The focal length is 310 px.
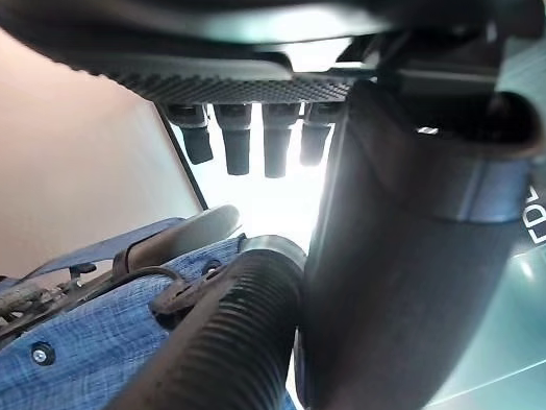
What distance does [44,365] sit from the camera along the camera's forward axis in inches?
7.12

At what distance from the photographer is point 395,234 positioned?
0.054m

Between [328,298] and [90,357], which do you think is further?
[90,357]

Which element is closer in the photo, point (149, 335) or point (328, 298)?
point (328, 298)

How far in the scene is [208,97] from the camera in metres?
0.090

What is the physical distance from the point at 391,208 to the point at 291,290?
4.0 cm

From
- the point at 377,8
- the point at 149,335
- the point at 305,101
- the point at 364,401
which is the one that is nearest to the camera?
the point at 377,8

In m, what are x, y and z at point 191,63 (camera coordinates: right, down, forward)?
(-0.016, -0.028, 0.063)

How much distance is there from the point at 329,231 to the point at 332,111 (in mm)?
73

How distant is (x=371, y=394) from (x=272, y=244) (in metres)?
0.047

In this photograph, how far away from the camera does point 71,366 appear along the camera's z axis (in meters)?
0.180

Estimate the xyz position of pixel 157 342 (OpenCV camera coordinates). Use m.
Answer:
(-0.065, 0.078, 0.177)

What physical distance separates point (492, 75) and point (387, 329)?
0.048 m

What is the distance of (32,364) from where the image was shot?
181 mm

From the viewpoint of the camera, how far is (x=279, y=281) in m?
0.083

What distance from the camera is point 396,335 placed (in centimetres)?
6.2

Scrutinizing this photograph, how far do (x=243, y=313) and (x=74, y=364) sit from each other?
17.0 centimetres

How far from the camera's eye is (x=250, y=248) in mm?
100

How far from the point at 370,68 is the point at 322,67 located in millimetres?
10

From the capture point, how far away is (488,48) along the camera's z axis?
0.173 feet

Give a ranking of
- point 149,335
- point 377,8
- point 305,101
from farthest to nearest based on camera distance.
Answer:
point 149,335
point 305,101
point 377,8

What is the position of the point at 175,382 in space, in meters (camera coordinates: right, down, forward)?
(-0.016, 0.029, 0.050)
